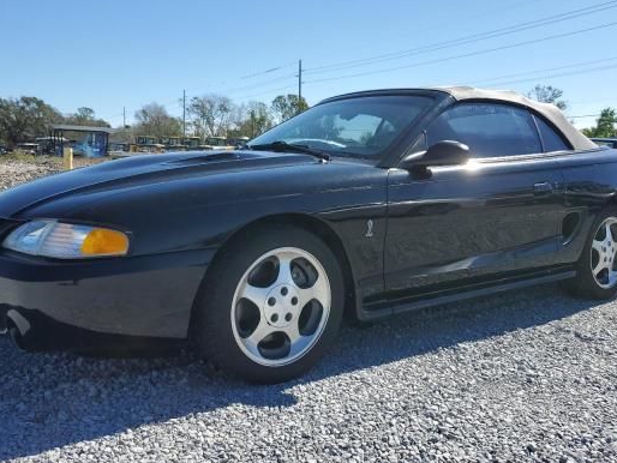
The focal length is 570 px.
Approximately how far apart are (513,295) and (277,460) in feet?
9.19

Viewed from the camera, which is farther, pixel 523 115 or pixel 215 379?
pixel 523 115

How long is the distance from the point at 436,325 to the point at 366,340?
1.70 feet

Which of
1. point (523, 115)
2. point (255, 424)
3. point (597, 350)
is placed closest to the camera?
point (255, 424)

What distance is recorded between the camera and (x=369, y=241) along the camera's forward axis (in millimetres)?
2815

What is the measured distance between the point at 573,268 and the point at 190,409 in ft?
9.45

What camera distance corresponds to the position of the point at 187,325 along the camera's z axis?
240 centimetres

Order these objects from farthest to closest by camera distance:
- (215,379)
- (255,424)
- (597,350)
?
(597,350), (215,379), (255,424)

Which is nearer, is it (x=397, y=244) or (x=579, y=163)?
(x=397, y=244)

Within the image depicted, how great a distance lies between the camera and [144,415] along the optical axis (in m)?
2.26

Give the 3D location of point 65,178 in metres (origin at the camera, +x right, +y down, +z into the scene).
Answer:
(-1.26, -0.28, 2.93)

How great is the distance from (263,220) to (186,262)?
1.36 ft

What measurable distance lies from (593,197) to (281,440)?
9.74 feet

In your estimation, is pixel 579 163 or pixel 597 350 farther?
pixel 579 163

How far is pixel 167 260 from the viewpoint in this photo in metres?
2.31

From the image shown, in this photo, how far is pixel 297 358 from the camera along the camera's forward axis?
2.63 meters

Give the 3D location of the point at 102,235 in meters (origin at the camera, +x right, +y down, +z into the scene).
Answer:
(-0.82, 0.02, 2.25)

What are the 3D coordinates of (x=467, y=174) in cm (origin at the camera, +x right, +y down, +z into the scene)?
(90, -32, 323)

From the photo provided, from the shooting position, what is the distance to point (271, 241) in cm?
253

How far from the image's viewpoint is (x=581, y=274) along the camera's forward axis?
13.3 feet

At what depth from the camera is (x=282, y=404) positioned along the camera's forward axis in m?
2.39

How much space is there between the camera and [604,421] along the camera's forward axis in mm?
2311

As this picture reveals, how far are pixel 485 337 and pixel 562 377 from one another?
0.58m
